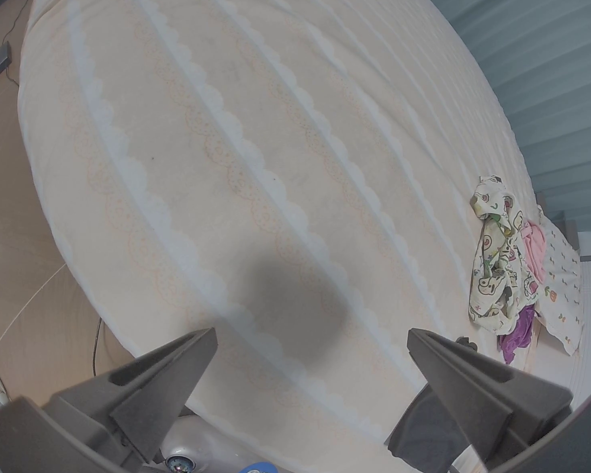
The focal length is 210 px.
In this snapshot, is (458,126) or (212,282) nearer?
(212,282)

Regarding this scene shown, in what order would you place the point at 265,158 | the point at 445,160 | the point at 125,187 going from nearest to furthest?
1. the point at 125,187
2. the point at 265,158
3. the point at 445,160

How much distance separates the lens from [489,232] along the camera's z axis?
271mm

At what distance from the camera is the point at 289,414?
0.453 ft

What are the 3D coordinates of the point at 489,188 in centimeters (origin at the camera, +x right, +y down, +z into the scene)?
(34.9, -8.7, 27.9)

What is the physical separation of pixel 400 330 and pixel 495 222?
0.904 feet

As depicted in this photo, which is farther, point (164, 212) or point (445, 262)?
point (445, 262)

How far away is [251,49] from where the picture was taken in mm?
152

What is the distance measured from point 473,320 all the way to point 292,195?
333mm

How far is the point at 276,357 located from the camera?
0.139 meters

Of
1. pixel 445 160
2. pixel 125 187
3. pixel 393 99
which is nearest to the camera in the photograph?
pixel 125 187

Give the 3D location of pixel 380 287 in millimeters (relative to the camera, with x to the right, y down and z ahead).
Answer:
(79, 49, 184)

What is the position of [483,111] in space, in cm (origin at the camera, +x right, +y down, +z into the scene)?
(55.9, -37.8, 41.8)

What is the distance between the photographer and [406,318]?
0.196 meters

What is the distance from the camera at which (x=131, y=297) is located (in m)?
0.110

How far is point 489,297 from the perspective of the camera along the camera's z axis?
23.1 centimetres

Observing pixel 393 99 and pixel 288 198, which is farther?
pixel 393 99

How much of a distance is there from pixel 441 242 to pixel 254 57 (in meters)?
0.294

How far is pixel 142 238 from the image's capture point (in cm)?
11.3

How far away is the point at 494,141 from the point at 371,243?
623 mm

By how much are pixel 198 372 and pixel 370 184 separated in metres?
0.193

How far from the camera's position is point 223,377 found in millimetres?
125

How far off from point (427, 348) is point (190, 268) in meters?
0.133
